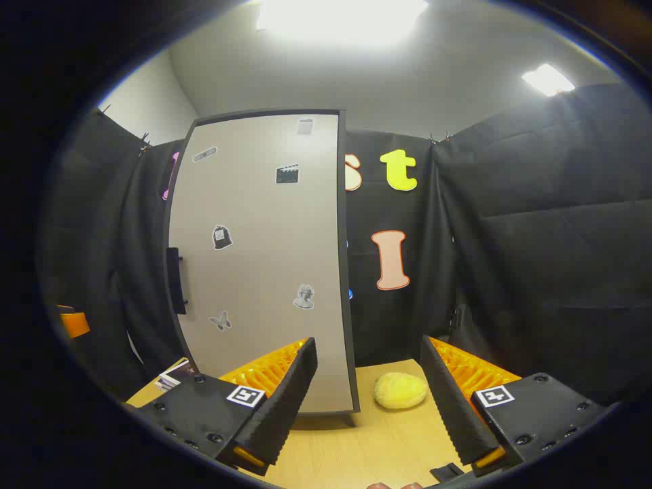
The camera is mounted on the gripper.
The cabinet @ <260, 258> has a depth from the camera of 391mm.
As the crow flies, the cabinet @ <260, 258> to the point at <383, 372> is 588mm.
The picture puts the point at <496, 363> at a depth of 554mm.
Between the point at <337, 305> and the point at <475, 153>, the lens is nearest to the point at <337, 305>.
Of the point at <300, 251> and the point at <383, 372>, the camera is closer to the point at <300, 251>.
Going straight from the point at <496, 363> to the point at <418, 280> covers 630mm.
